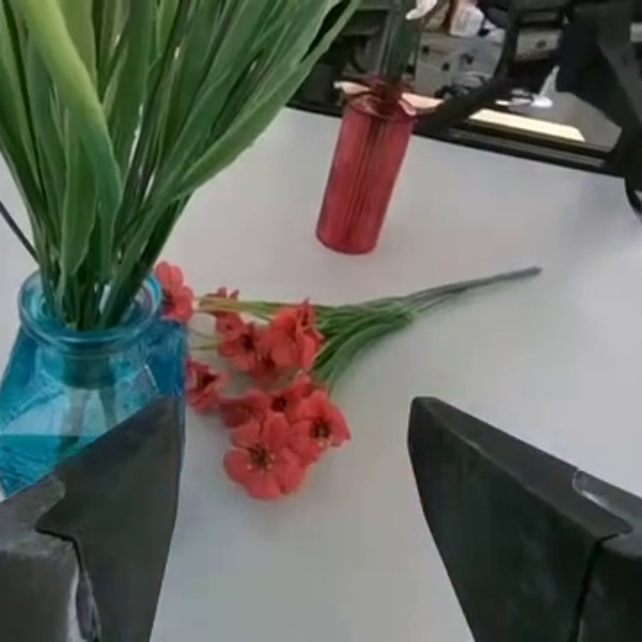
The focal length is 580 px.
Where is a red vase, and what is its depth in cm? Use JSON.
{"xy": [377, 122], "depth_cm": 40.4}
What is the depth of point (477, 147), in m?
0.67
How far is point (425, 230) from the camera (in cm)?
51.3
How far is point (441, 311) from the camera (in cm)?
42.6
